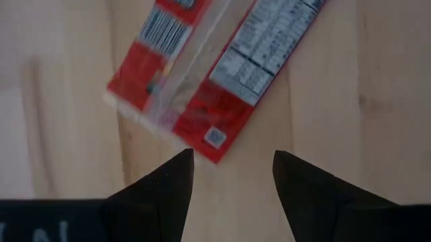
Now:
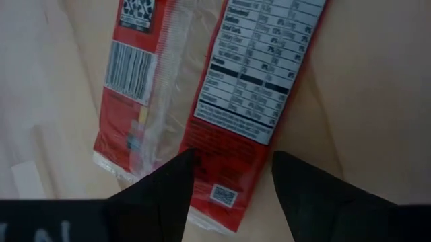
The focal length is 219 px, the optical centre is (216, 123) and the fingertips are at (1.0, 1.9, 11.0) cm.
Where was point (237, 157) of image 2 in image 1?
[231, 111]
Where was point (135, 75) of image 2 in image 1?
[170, 36]
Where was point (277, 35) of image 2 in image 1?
[276, 39]
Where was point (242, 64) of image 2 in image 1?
[251, 51]
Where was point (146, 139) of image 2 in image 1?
[166, 87]
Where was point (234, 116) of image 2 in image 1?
[236, 83]
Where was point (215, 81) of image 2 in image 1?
[230, 57]
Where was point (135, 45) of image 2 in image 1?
[175, 15]
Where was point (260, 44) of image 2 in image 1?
[265, 42]
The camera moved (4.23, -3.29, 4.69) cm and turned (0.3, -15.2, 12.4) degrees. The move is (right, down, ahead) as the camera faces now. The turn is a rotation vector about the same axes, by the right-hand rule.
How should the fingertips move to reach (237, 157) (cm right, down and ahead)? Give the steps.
Same point in image 1: (231, 111)
Lens distortion: small
Without the rotation = (231, 111) rotated by (-0.3, 15.2, -12.4) degrees = (288, 102)
Disparity in y = 102 - 157 = -55 px
Pixels from centre = 102 - 123 = -21 px
Depth = (focal length × move down - pixels from centre × move ahead) / disparity = (219 × (-3.29) - (-21) × 4.69) / (-55) = (-720.51 - (-98.49)) / (-55) = -622.02 / (-55) = 11.3 cm
Right of the camera = (x - centre x) × depth / focal length = (237 - 216) × 11.3 / 219 = 1.1 cm
Down from the camera = (y - centre y) × depth / focal length = (157 - 123) × 11.3 / 219 = 1.8 cm
Offset = (right, down, depth) - fingertips = (1.1, 1.8, 11.3) - (1.0, 1.9, 11.0) = (0.1, -0.1, 0.3) cm
Between the fingers? yes
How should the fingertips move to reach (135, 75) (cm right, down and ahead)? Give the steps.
Same point in image 1: (170, 36)
Lens distortion: small
Without the rotation = (170, 36) rotated by (-0.3, 15.2, -12.4) degrees = (212, 45)
Disparity in x = 212 - 135 = 77 px
Pixels from centre = 212 - 216 = -4 px
Depth = (focal length × move right - pixels from centre × move ahead) / disparity = (219 × 4.23 - (-4) × 4.69) / 77 = (926.37 - (-18.76)) / 77 = 945.13 / 77 = 12.3 cm
Right of the camera = (x - centre x) × depth / focal length = (135 - 216) × 12.3 / 219 = -4.5 cm
Down from the camera = (y - centre y) × depth / focal length = (75 - 123) × 12.3 / 219 = -2.7 cm
Offset = (right, down, depth) - fingertips = (-4.5, -2.7, 12.3) - (1.0, 1.9, 11.0) = (-5.5, -4.6, 1.3) cm
Between the fingers? no
